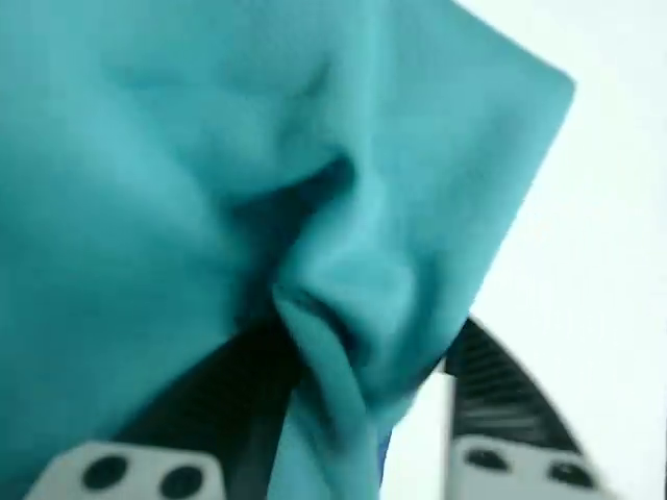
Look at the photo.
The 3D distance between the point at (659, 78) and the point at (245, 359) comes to 23 cm.
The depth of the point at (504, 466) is 7 cm.
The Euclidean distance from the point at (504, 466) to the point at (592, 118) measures 19 cm.
